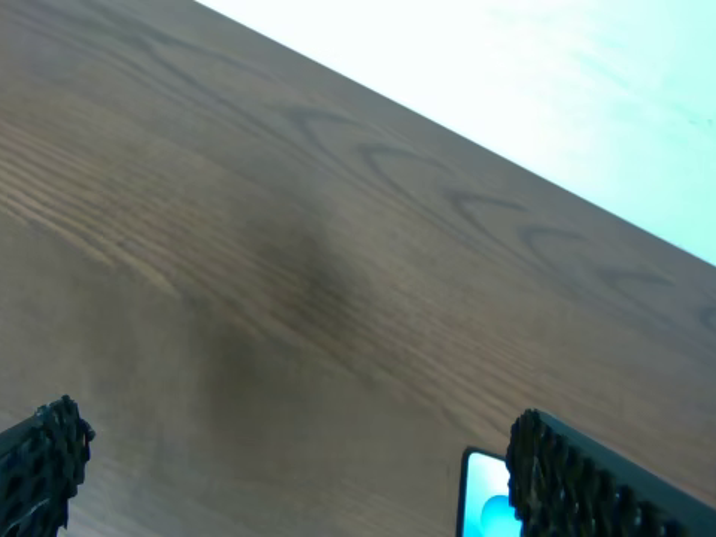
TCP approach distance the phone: 18.6 cm
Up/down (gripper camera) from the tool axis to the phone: down
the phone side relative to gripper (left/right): right
